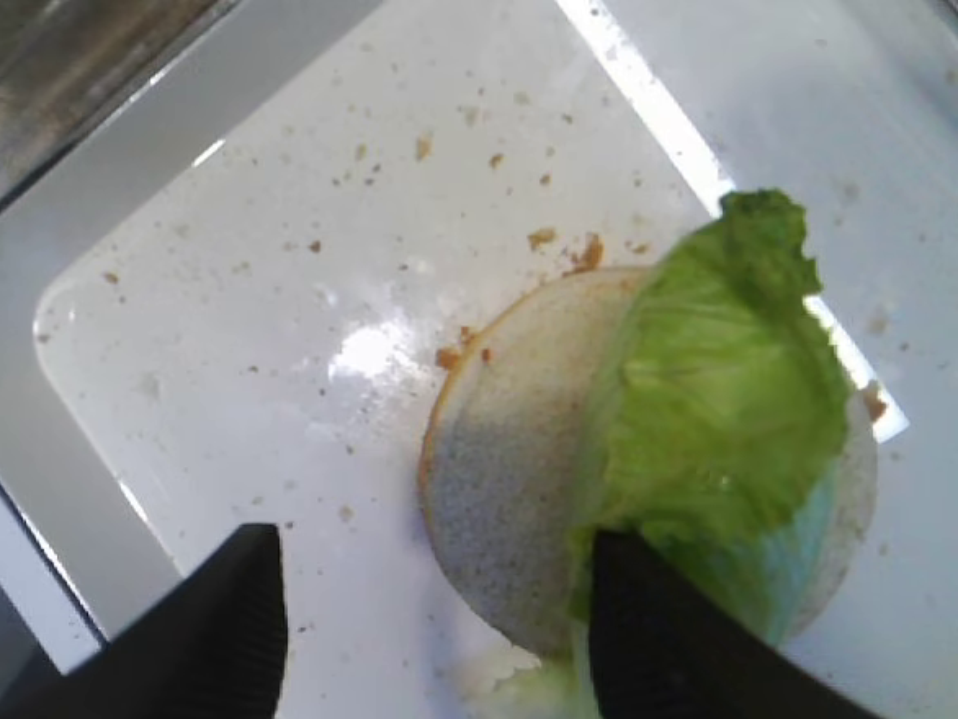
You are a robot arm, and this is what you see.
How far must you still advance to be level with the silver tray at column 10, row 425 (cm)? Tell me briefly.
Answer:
8.0 cm.
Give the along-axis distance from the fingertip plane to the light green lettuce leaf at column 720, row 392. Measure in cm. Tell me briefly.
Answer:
1.5 cm more.
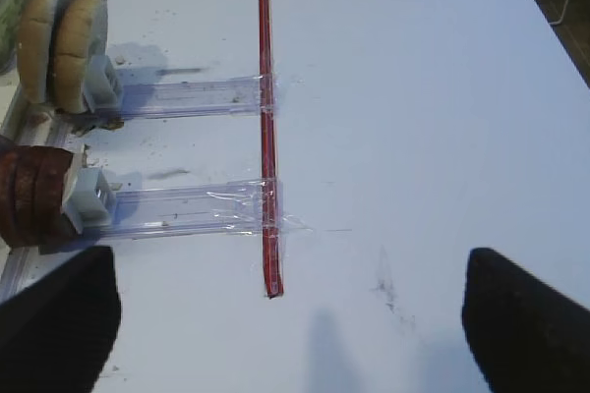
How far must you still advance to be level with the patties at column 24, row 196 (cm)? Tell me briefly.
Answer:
15.6 cm.
